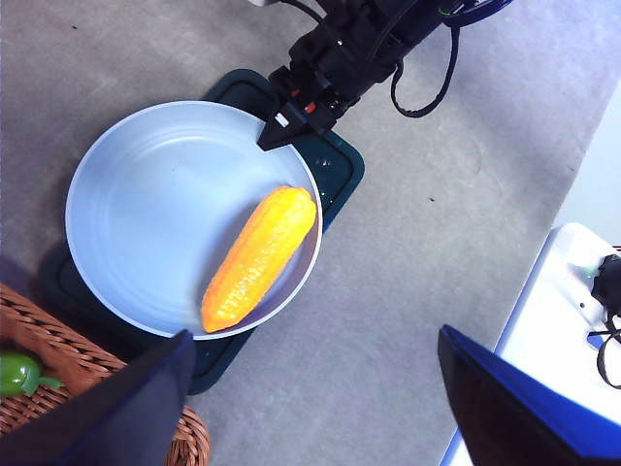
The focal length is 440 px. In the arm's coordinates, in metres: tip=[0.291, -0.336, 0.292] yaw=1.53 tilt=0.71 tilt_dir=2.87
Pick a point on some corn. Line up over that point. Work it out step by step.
Corn: at (260, 258)
Going straight down, the gripper lands at: (259, 369)
Offset right in the picture ≈ -0.005 m
Offset up in the picture ≈ 0.082 m
Picture right, in the arm's axes = (cos(yaw), sin(yaw)) = (cos(1.53), sin(1.53)) = (0.041, 0.999)
Picture up, in the arm's axes = (-sin(yaw), cos(yaw)) = (-0.999, 0.041)
Move = offset right · picture right + offset up · picture up = -0.005 · (0.041, 0.999) + 0.082 · (-0.999, 0.041) = (-0.082, -0.002) m
Goal = tip + move = (0.291, -0.336) + (-0.082, -0.002) = (0.209, -0.338) m
Length of the move = √((-0.082)² + (-0.002)²) = 0.082 m
Lined up before moving (within 0.02 m)? 0.082 ≥ 0.02, so no
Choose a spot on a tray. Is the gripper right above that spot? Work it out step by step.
Tray: at (335, 166)
Going straight down, the gripper lands at: (259, 369)
Offset right in the picture ≈ 0.066 m
Offset up in the picture ≈ 0.191 m
Picture right, in the arm's axes = (cos(yaw), sin(yaw)) = (cos(1.53), sin(1.53)) = (0.041, 0.999)
Picture up, in the arm's axes = (-sin(yaw), cos(yaw)) = (-0.999, 0.041)
Move = offset right · picture right + offset up · picture up = 0.066 · (0.041, 0.999) + 0.191 · (-0.999, 0.041) = (-0.188, 0.074) m
Goal = tip + move = (0.291, -0.336) + (-0.188, 0.074) = (0.103, -0.262) m
Length of the move = √((-0.188)² + 0.074²) = 0.202 m
Lined up (within 0.02 m)? 0.202 ≥ 0.02, so no
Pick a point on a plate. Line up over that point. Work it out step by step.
Plate: at (156, 213)
Going straight down, the gripper lands at: (259, 369)
Offset right in the picture ≈ -0.093 m
Offset up in the picture ≈ 0.128 m
Picture right, in the arm's axes = (cos(yaw), sin(yaw)) = (cos(1.53), sin(1.53)) = (0.041, 0.999)
Picture up, in the arm's axes = (-sin(yaw), cos(yaw)) = (-0.999, 0.041)
Move = offset right · picture right + offset up · picture up = -0.093 · (0.041, 0.999) + 0.128 · (-0.999, 0.041) = (-0.132, -0.088) m
Goal = tip + move = (0.291, -0.336) + (-0.132, -0.088) = (0.159, -0.424) m
Length of the move = √((-0.132)² + (-0.088)²) = 0.159 m
Lined up before moving (within 0.02 m)? 0.159 ≥ 0.02, so no
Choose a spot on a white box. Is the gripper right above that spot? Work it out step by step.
White box: at (572, 321)
Going straight down, the gripper lands at: (259, 369)
Offset right in the picture ≈ 0.317 m
Offset up in the picture ≈ 0.049 m
Picture right, in the arm's axes = (cos(yaw), sin(yaw)) = (cos(1.53), sin(1.53)) = (0.041, 0.999)
Picture up, in the arm's axes = (-sin(yaw), cos(yaw)) = (-0.999, 0.041)
Move = offset right · picture right + offset up · picture up = 0.317 · (0.041, 0.999) + 0.049 · (-0.999, 0.041) = (-0.036, 0.319) m
Goal = tip + move = (0.291, -0.336) + (-0.036, 0.319) = (0.255, -0.017) m
Length of the move = √((-0.036)² + 0.319²) = 0.321 m
Lined up (within 0.02 m)? 0.321 ≥ 0.02, so no
